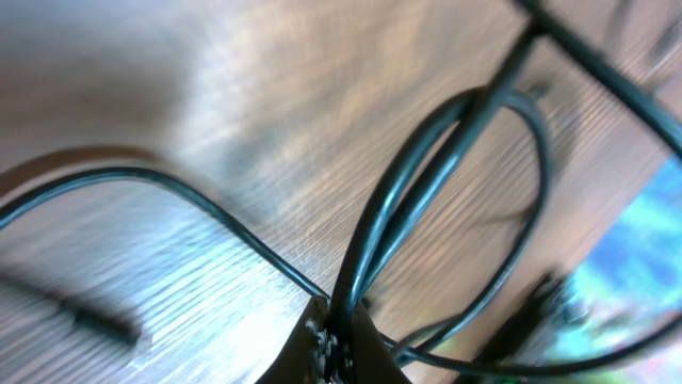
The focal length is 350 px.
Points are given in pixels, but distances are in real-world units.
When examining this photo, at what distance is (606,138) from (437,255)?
27.2 centimetres

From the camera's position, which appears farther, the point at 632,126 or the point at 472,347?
the point at 632,126

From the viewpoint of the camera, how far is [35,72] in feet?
0.336

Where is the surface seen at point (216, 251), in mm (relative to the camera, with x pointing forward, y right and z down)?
(154, -56, 26)

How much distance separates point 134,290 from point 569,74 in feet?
1.113

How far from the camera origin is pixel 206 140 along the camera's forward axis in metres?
0.137

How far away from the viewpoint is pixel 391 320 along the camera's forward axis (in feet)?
0.814

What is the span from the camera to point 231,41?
0.131m

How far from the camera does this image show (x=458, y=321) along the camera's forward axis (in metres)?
0.307

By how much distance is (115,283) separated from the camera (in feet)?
0.439

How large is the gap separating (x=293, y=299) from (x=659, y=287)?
94.7 cm

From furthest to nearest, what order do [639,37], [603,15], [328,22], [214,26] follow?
[639,37], [603,15], [328,22], [214,26]

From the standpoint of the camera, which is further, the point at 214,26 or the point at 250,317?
the point at 250,317

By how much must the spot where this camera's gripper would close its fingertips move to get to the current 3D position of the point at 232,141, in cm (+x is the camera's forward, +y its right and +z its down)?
(4.8, -4.4, -5.5)

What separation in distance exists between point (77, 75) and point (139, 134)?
0.081 ft

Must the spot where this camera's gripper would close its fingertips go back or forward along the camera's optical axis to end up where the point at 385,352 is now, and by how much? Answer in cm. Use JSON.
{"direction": "back", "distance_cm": 3.1}

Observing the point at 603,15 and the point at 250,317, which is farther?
the point at 603,15

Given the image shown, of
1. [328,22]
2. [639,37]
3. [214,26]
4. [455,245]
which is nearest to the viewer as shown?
[214,26]

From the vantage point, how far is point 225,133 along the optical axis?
0.460 ft

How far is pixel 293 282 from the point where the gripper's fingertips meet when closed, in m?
0.094

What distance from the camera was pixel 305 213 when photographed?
0.176 m

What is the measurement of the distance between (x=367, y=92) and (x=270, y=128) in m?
0.054

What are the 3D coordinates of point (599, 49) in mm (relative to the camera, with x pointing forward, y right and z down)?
(302, 227, -126)

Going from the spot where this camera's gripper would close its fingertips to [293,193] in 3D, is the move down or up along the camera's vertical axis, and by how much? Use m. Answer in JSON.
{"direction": "up", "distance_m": 0.033}

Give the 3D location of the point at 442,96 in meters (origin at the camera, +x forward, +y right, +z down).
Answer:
(0.206, 0.060, -0.057)

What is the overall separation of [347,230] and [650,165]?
55.3 cm

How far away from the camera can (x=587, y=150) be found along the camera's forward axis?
1.168 ft
